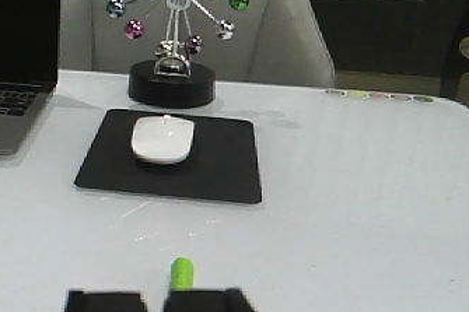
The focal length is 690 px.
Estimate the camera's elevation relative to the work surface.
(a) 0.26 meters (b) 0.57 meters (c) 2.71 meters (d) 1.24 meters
a
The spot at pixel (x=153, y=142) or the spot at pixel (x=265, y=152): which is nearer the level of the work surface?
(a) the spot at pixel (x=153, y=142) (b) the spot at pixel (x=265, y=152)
b
